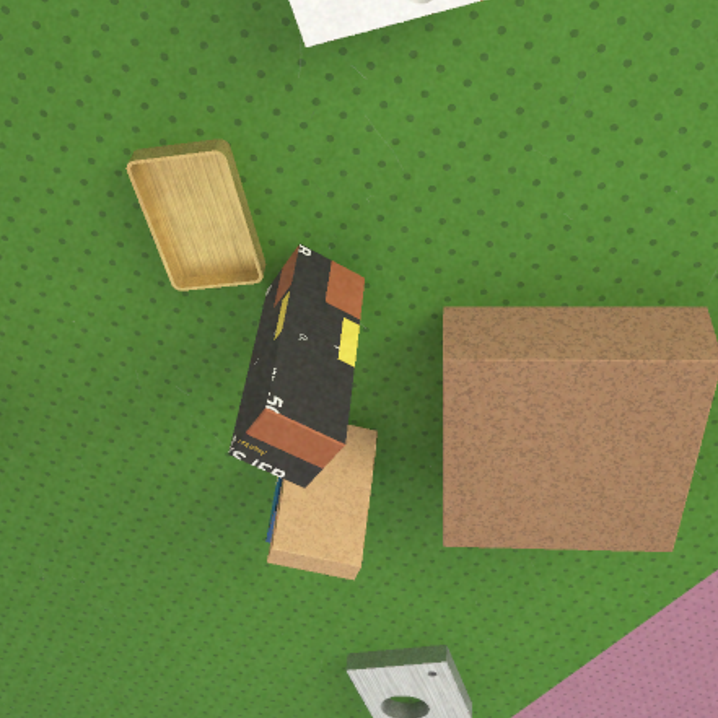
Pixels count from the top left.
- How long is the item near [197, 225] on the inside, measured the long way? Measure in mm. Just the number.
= 76
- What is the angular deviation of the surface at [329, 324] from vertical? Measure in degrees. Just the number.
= 0
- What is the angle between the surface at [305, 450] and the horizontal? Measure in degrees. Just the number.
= 0
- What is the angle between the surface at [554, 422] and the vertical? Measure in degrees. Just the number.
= 90
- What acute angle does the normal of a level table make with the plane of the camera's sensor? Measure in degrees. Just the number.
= 47
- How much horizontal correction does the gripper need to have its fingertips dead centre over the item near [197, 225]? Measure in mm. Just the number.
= 228
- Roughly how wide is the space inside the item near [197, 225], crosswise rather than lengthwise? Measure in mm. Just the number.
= 47
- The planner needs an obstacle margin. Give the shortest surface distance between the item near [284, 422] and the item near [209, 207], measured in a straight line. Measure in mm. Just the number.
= 8
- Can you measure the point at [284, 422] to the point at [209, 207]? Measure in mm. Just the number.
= 134
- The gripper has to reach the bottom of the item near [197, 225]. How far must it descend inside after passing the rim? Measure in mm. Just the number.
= 9
